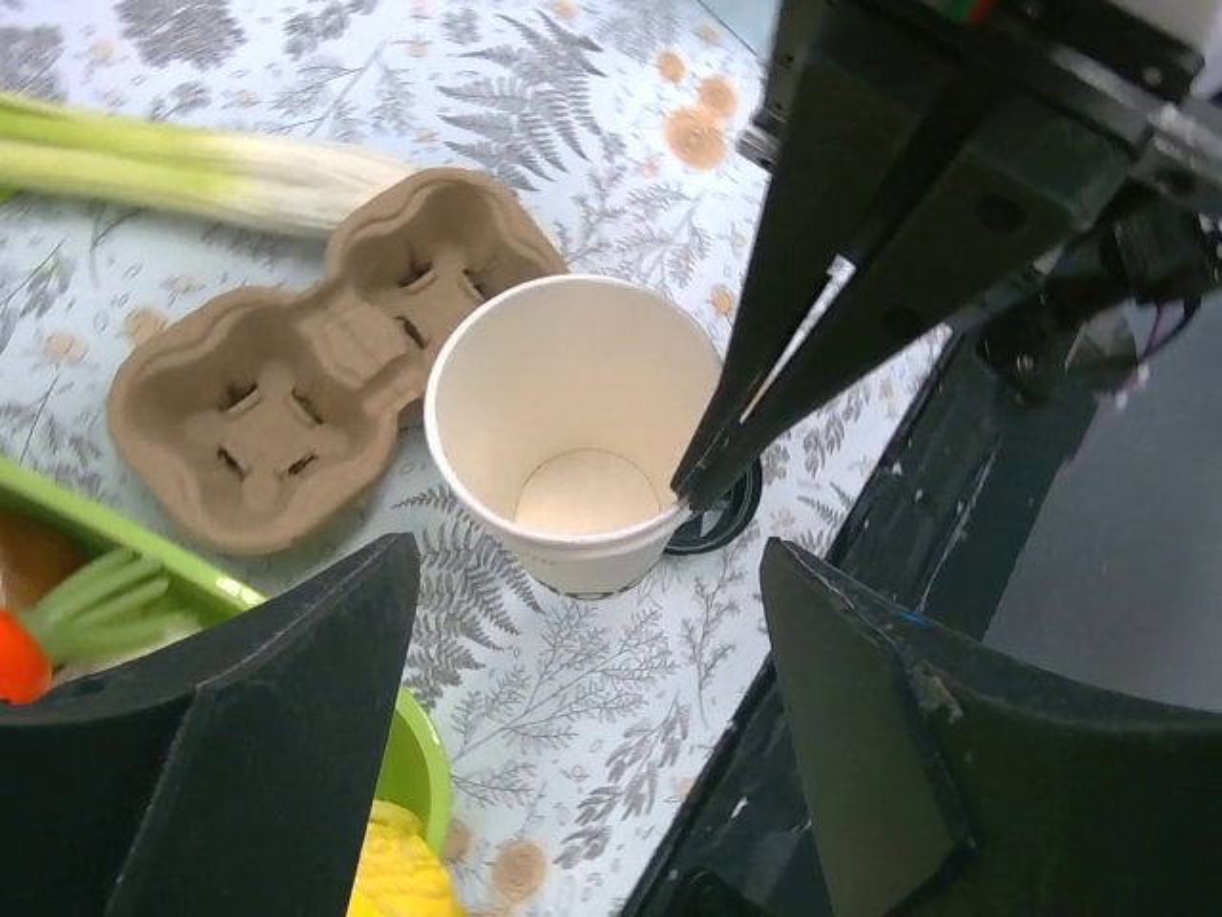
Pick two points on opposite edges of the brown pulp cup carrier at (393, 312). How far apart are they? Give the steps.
Physical size ~ 21.0 cm
Edges: (153, 494), (525, 214)
Size in the image = sqrt((525 - 153)**2 + (494 - 214)**2) = 466 px
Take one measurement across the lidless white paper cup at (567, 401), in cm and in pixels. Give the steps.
Physical size ~ 8.8 cm
Edges: (477, 311), (684, 518)
Size in the image = sqrt((684 - 477)**2 + (518 - 311)**2) = 293 px
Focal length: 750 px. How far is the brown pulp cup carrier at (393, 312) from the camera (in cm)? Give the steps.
Depth = focal length * physical size / size in the image = 750 * 21.0 / 466 = 33.8 cm
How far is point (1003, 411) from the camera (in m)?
0.556
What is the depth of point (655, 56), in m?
0.513
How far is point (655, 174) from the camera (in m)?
0.495
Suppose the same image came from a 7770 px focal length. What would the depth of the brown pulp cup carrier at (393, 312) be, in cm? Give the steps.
Depth = focal length * physical size / size in the image = 7770 * 21.0 / 466 = 350.2 cm
